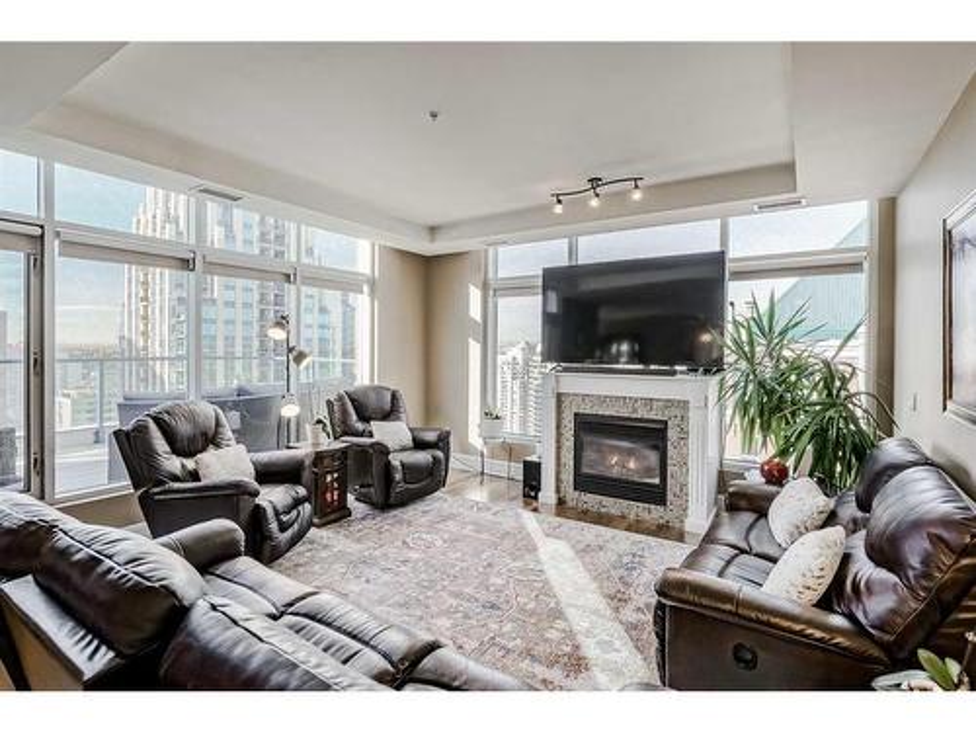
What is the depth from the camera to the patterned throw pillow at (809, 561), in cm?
179.9
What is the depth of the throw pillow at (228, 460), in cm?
351.8
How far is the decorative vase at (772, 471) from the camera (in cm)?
334.6
